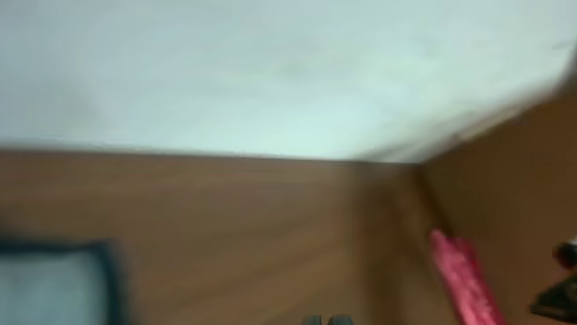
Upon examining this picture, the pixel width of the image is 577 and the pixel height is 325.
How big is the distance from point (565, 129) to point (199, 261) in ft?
2.850

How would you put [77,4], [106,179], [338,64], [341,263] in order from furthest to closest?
[341,263]
[338,64]
[106,179]
[77,4]

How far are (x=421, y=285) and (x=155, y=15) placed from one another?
0.641m

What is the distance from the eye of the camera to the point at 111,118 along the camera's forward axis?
0.899ft

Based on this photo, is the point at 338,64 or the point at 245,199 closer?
the point at 338,64

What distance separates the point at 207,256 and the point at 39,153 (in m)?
0.132

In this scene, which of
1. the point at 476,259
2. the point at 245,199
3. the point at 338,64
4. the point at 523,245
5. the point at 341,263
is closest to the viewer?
the point at 338,64

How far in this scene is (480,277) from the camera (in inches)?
39.47

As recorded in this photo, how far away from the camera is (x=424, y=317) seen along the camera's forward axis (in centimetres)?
65.1

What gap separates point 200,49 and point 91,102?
65 millimetres

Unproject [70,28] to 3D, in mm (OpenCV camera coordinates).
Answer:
(-86, -53, 188)

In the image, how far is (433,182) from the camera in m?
1.138

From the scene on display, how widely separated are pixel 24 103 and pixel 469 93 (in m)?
0.538

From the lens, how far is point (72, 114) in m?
0.253

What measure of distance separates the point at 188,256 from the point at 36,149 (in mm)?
118

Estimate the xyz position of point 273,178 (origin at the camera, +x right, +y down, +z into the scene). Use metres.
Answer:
(-0.015, 0.017, 0.483)

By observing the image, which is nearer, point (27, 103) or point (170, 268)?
point (27, 103)

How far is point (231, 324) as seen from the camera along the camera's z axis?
32.6cm

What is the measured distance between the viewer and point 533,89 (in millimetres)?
783

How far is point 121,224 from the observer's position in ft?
0.963

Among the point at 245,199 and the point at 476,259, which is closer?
the point at 245,199

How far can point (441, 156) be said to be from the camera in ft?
3.662

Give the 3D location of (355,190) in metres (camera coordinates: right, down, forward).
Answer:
(0.101, 0.043, 0.671)
